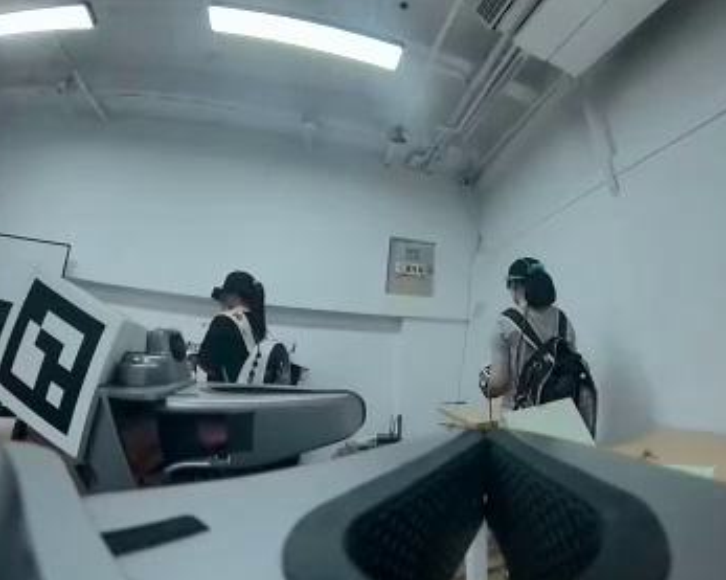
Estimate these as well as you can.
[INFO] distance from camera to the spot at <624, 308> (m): 1.29
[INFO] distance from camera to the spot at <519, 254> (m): 2.41
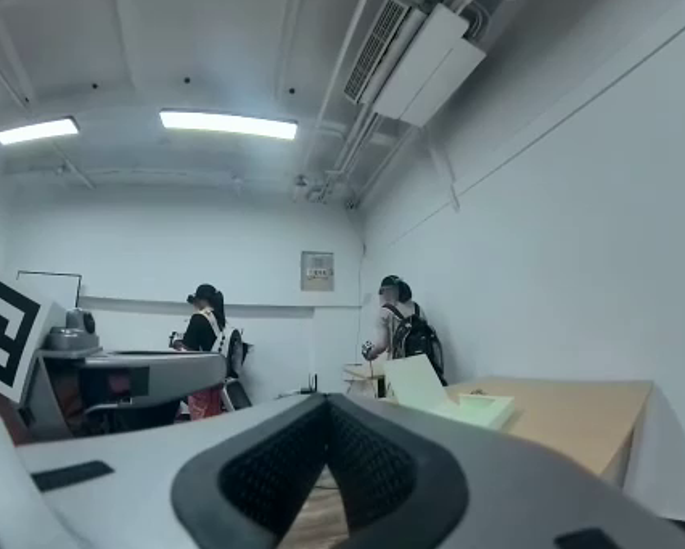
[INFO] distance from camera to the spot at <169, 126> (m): 1.72
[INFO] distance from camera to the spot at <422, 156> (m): 2.41
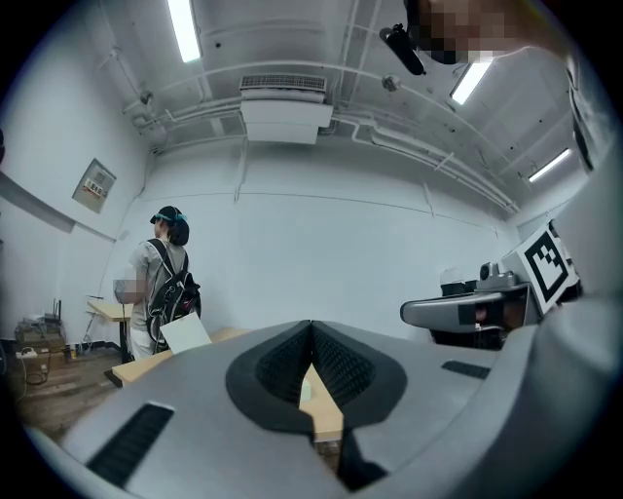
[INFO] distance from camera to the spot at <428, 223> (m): 1.78
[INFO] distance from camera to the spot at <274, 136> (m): 1.59
